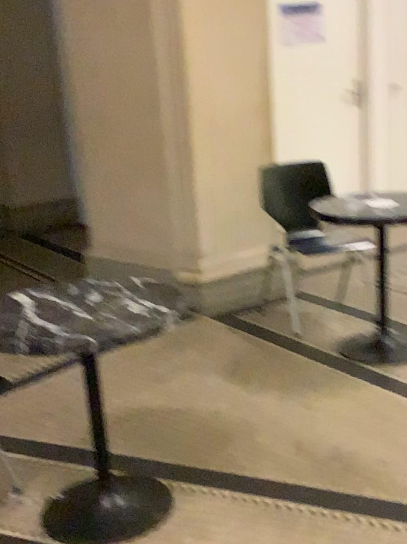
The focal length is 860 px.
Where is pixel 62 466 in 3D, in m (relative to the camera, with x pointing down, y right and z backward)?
(0.71, -0.52, -3.15)

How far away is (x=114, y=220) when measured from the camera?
4976mm

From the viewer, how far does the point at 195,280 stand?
4.93 m

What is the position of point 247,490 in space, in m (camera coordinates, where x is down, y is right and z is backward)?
(0.74, 0.15, -2.90)

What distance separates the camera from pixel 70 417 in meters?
3.50

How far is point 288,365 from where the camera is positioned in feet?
13.1

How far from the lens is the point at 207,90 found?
473 centimetres

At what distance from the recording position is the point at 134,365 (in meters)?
4.07

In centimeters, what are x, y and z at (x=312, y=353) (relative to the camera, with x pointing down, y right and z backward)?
(39, 53, -412)

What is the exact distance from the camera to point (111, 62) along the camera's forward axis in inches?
186

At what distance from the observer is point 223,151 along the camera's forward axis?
4882 millimetres

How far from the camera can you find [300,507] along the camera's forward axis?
9.20 feet
